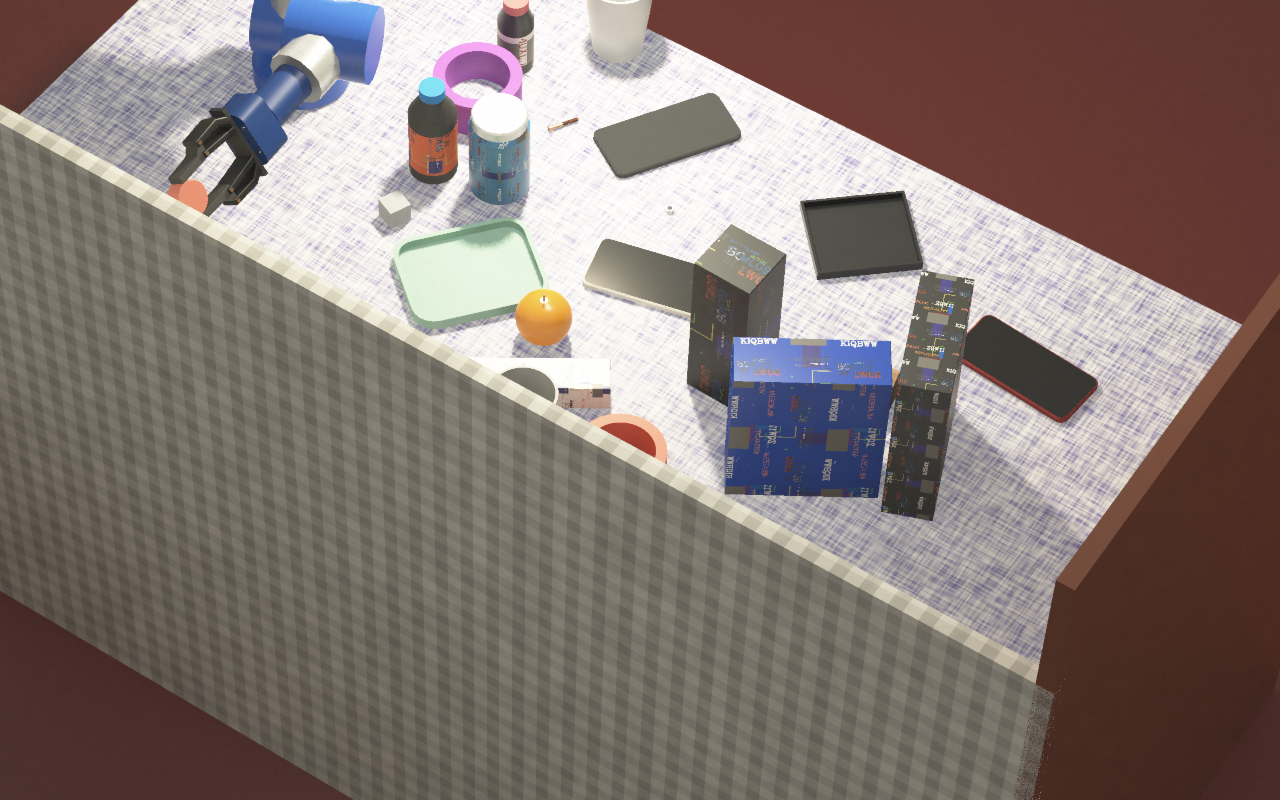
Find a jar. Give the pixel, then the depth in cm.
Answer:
(499,149), 432.4 cm

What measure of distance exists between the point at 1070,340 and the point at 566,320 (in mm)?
565

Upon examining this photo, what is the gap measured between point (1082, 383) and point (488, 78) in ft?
2.627

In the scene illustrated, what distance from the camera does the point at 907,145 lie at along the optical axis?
5315 mm

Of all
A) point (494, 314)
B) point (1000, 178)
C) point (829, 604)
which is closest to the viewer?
point (829, 604)

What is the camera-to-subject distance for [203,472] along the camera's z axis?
4.294m

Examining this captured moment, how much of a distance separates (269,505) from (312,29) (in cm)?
52.7

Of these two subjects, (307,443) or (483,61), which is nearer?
(307,443)

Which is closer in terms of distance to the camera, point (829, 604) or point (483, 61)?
point (829, 604)

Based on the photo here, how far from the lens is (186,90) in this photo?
14.768 feet

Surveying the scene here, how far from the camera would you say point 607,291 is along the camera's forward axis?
4325 millimetres

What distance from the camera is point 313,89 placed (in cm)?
417.4

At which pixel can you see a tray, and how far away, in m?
(861,235), 4.390 m

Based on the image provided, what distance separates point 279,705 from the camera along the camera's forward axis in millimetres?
4580

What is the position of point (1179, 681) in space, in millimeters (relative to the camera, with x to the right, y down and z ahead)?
(584, 305, 4177)

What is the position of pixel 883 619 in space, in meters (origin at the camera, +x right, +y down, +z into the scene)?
(0.234, 0.211, 3.706)

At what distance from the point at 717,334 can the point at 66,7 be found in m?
1.629

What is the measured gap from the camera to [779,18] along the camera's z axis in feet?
17.902

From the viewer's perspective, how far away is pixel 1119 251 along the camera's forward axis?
5208 mm
